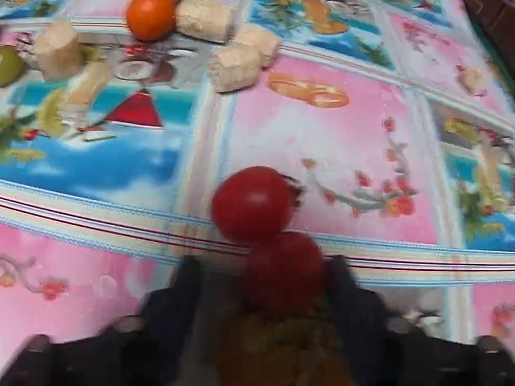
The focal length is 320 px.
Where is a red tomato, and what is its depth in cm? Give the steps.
Position in the image: (253, 201)
Edge pixels: (218, 228), (287, 182)
Span in pixels = √((287 - 218)² + (228 - 182)²) = 83 px
True span ≈ 3.2 cm
Distance from the camera = focal length × true span / span in pixels = 320 × 3.2 / 83 = 12.3 cm
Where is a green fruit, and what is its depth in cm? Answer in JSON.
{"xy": [5, 66], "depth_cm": 13.9}
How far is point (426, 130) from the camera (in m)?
0.20
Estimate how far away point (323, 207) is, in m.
0.15
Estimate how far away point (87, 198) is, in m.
0.13
